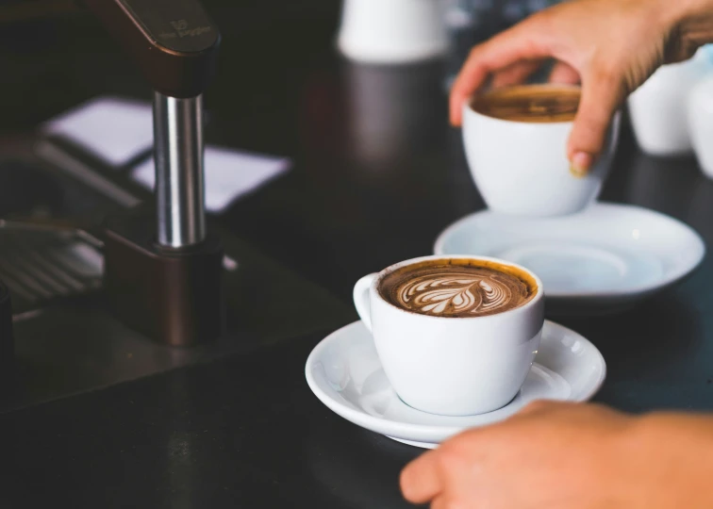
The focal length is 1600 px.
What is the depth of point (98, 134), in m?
1.440
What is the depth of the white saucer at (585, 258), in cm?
106.6
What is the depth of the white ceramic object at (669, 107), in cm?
128.0
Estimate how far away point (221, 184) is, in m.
1.292
